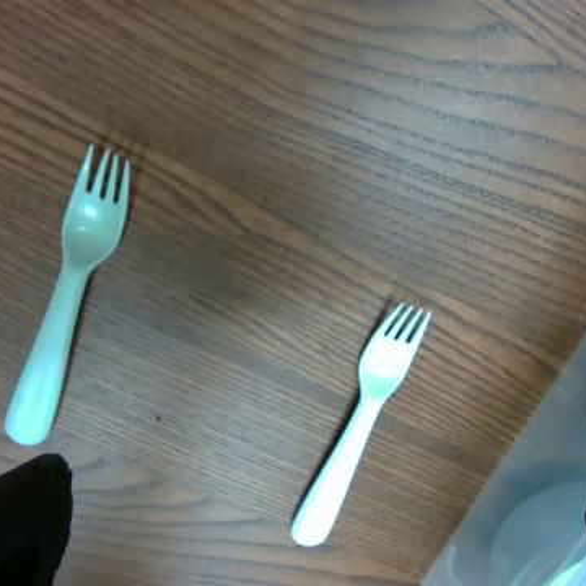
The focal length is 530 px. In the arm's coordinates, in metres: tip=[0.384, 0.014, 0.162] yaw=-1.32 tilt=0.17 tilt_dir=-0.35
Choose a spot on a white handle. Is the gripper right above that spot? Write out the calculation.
White handle: pixel (36, 393)
Spot straight below the gripper: (298, 256)
Gap right in the picture: about -0.129 m
Gap up in the picture: about -0.066 m
Picture right, in the arm's axes = (cos(yaw), sin(yaw)) = (cos(-1.32), sin(-1.32)) = (0.248, -0.969)
Picture up, in the arm's axes = (-sin(yaw), cos(yaw)) = (0.969, 0.248)
Move = gap right * picture right + gap up * picture up = -0.129 * (0.248, -0.969) + (-0.066) * (0.969, 0.248) = (-0.096, 0.109) m
Target = tip + move = (0.384, 0.014) + (-0.096, 0.109) = (0.288, 0.123) m
Distance to move = sqrt((-0.096)^2 + 0.109^2) = 0.145 m
Lined up (within 0.02 m)? 0.145 >= 0.02, so no
